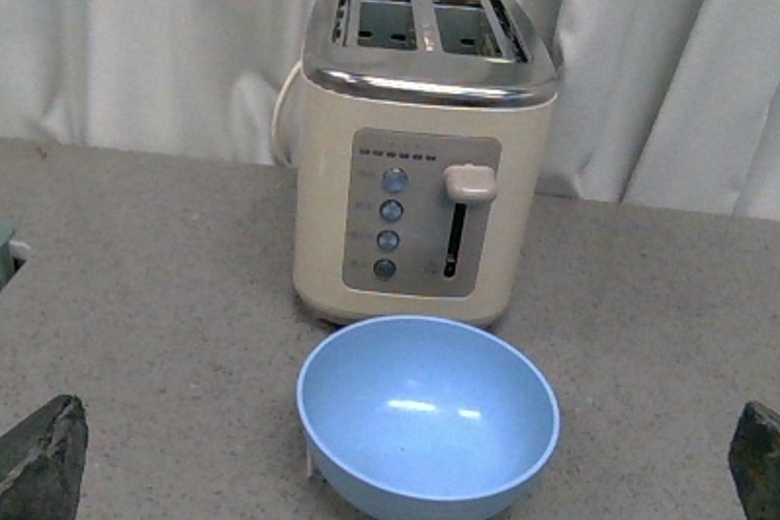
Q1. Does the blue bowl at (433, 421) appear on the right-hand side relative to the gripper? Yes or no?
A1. yes

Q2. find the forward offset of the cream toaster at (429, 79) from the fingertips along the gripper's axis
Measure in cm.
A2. around 35.5 cm

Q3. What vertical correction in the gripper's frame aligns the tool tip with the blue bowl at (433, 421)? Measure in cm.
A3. down: 23.2 cm

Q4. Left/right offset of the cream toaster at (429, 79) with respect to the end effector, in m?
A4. right: 0.047 m

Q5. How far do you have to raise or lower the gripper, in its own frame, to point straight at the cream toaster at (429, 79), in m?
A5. down: 0.050 m

